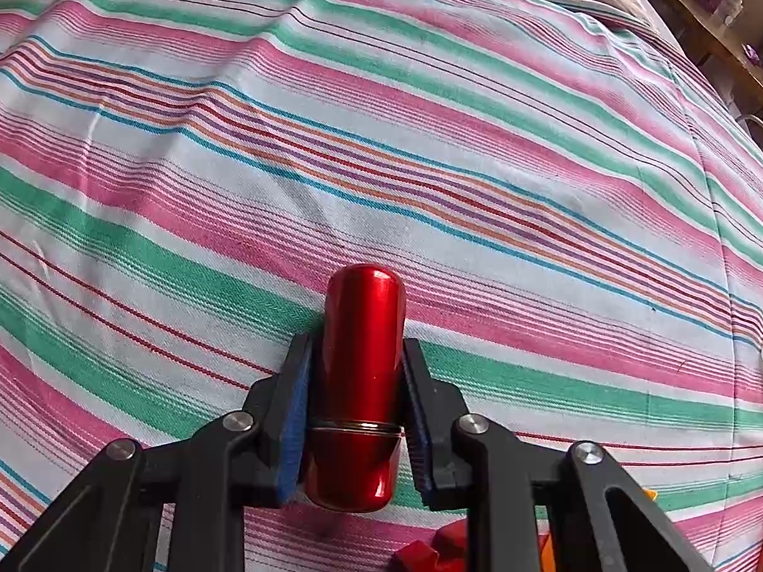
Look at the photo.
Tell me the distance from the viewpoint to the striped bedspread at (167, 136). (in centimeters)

Around 14.2 cm.

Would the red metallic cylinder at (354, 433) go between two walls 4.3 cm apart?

Yes.

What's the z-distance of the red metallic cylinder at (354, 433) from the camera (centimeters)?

Around 9.1 cm.

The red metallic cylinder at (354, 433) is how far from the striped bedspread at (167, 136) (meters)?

Around 0.131 m.

